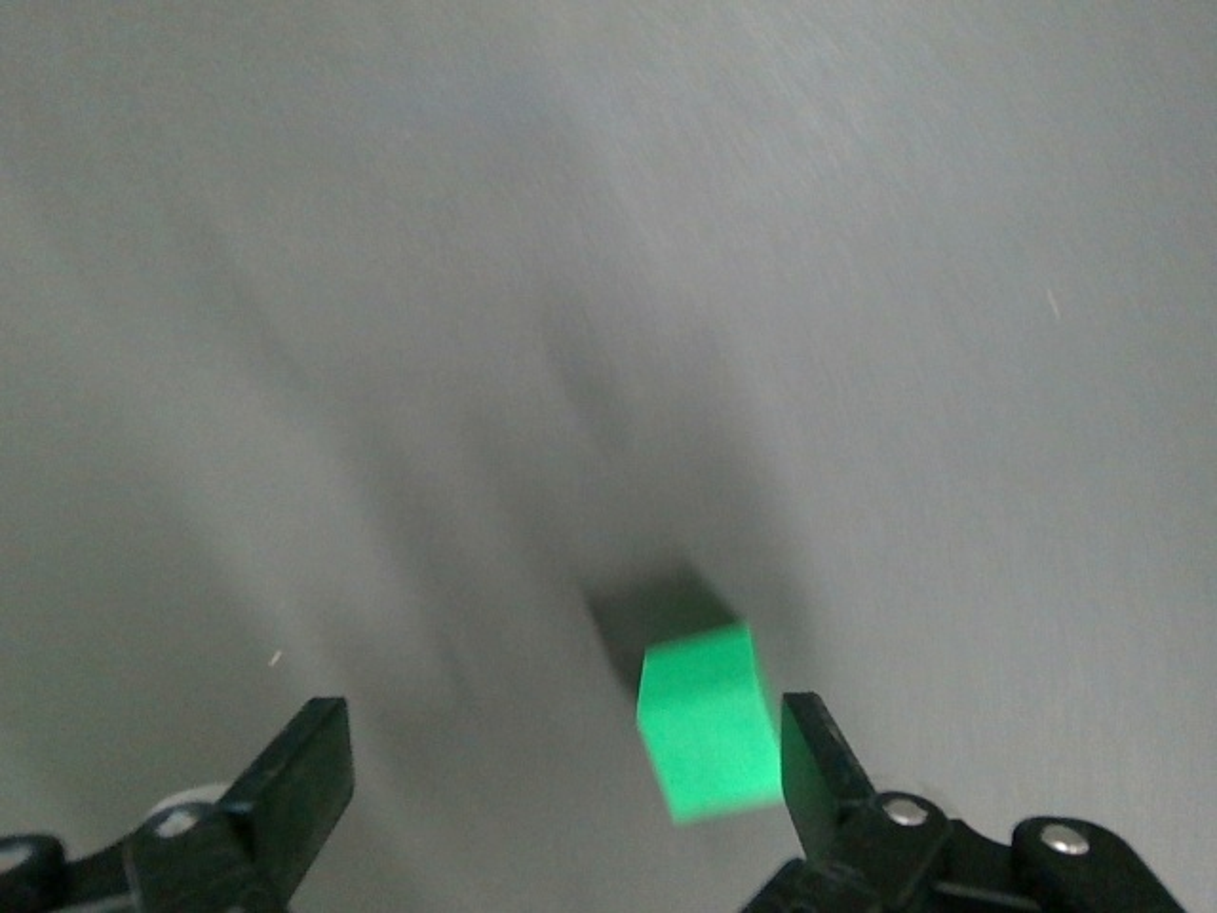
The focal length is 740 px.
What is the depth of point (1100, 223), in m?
0.193
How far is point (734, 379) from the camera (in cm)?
21.4
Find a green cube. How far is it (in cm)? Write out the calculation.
Pixel: (708, 723)
Edge pixels: (685, 637), (730, 812)
Apparent span = sqrt((730 - 685)^2 + (812 - 637)^2) = 181 px
Physical span ≈ 5.1 cm
Distance from the camera = focal length * physical span / apparent span = 740 * 5.1 / 181 = 20.9 cm
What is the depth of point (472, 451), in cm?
22.6
